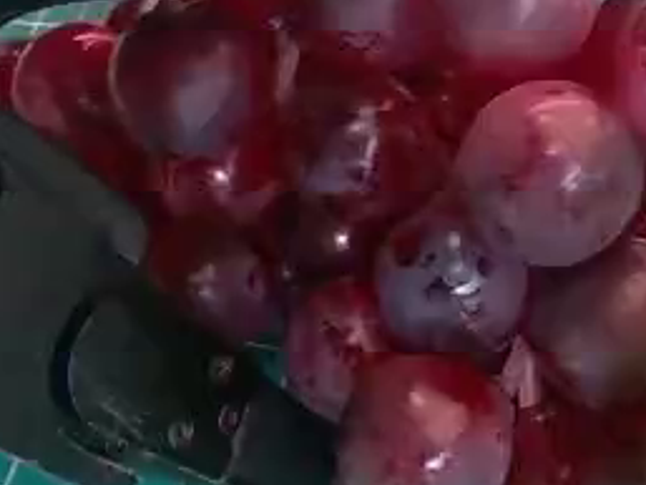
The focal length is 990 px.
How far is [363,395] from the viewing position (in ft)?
0.341

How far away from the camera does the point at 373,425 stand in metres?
0.101

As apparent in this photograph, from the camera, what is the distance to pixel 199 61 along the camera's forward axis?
3.95 inches

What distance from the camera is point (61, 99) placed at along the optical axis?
0.121 meters

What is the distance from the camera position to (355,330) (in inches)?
4.23

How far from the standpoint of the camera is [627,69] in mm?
95

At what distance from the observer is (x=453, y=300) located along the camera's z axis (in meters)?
0.102

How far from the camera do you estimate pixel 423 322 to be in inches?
4.07
